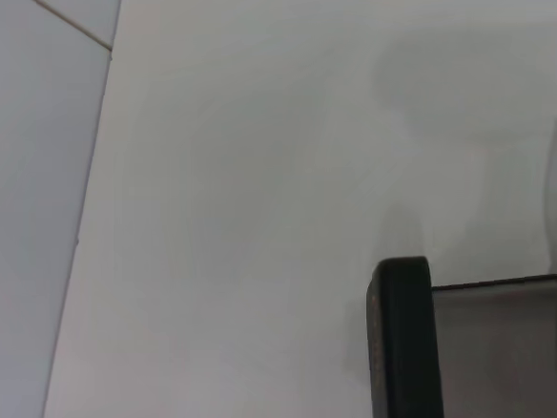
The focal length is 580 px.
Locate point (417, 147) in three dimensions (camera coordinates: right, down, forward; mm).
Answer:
(71, -32, 300)

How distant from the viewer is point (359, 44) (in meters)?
0.33

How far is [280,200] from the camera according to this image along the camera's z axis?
1.090 feet

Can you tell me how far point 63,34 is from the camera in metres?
0.39

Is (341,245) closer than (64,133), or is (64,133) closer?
(341,245)

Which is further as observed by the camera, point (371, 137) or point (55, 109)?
point (55, 109)

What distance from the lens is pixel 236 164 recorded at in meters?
0.35

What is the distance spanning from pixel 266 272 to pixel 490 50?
0.16 metres

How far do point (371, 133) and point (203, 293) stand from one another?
5.31 inches

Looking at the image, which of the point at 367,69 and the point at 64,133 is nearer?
the point at 367,69

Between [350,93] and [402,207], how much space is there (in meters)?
0.07

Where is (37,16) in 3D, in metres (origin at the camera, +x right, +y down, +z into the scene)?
(-0.151, -0.121, 0.367)

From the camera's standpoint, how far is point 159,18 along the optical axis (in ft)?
1.37

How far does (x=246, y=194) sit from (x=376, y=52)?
0.359ft

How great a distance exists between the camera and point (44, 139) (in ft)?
1.25

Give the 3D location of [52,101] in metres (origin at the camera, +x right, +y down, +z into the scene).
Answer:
(-0.148, -0.071, 0.383)

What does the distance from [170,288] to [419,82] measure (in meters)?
0.19

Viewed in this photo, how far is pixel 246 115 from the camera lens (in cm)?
35.8

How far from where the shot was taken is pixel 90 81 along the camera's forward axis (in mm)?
409

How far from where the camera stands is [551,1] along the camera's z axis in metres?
0.28

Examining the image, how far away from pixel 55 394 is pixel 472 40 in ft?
1.08
